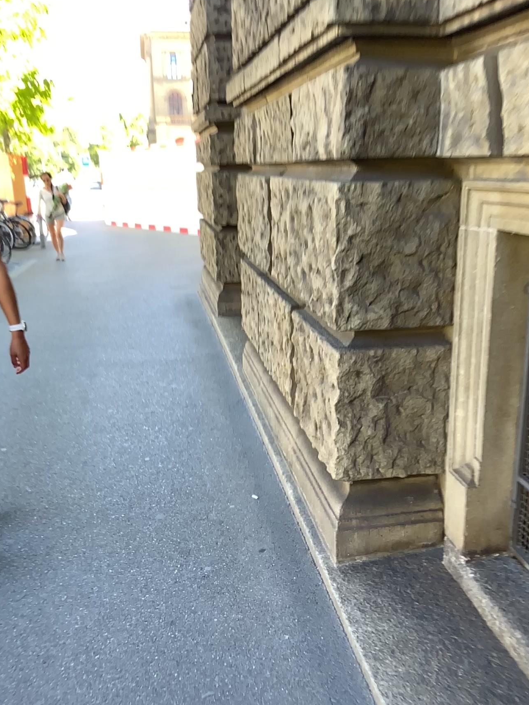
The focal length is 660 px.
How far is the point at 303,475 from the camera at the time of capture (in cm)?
260

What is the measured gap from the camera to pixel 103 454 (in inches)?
131

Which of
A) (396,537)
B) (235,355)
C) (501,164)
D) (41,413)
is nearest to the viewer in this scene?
(501,164)

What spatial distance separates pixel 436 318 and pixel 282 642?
108 centimetres

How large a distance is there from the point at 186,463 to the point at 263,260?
3.40 feet

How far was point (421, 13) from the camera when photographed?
175 centimetres

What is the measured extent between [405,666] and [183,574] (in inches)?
33.6

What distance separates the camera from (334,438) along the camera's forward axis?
7.05 ft

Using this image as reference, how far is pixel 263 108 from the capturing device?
2.94m

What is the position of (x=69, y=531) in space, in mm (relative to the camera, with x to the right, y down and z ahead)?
(-768, 703, 2619)

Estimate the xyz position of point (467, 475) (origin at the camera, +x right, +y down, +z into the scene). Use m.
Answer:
(0.61, 0.37, 2.00)

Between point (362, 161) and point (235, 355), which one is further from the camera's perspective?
point (235, 355)

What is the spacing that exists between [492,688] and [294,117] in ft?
6.18

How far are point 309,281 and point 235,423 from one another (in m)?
1.51

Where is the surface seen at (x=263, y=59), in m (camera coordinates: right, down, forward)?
(0.00, -1.19, 2.66)

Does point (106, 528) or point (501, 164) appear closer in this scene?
point (501, 164)

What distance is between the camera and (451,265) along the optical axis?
2013mm

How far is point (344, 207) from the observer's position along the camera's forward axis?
191 cm

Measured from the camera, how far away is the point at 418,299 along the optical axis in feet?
6.65

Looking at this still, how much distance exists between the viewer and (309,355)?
7.78ft

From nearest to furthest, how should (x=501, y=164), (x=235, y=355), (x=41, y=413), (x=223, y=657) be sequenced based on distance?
(x=501, y=164)
(x=223, y=657)
(x=41, y=413)
(x=235, y=355)

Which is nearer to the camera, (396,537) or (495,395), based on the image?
(495,395)

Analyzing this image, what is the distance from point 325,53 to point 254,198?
1.38 metres
